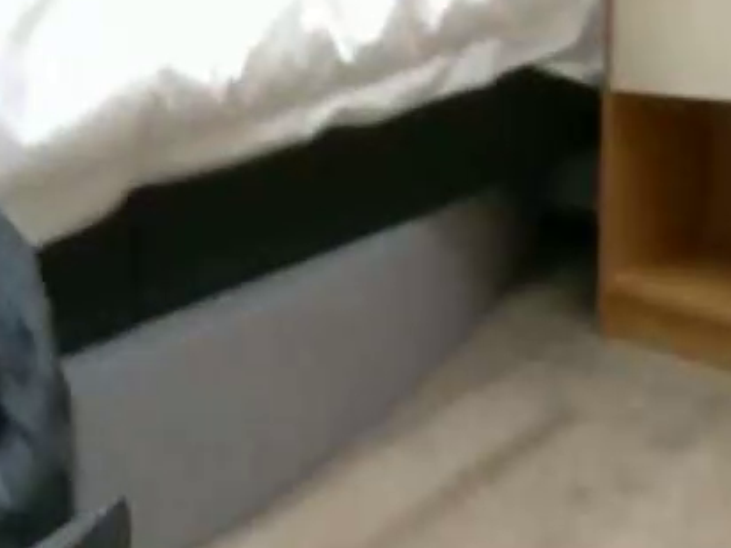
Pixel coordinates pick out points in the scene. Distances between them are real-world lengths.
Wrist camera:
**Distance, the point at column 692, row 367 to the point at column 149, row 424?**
Estimated: 723 millimetres.

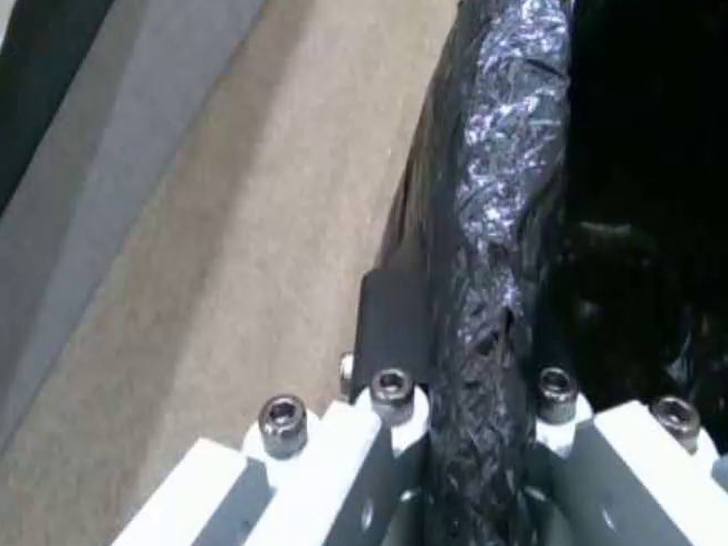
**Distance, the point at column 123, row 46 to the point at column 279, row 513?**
Estimated: 511 millimetres.

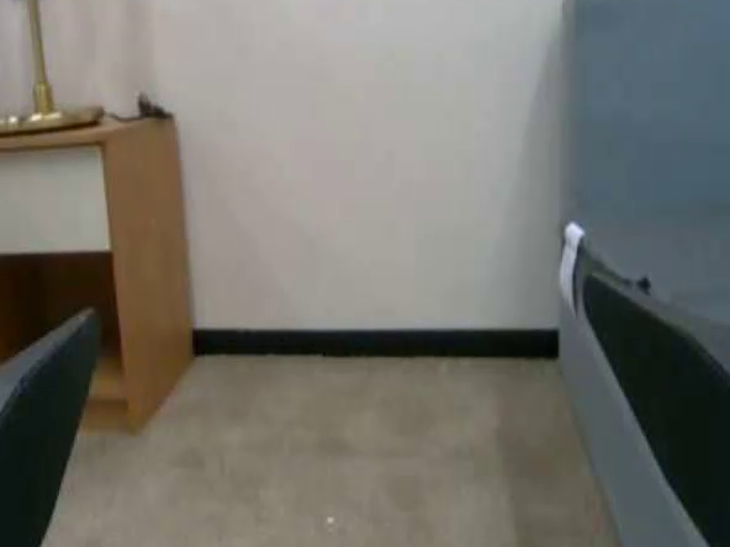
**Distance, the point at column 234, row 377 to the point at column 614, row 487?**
Estimated: 798 millimetres.

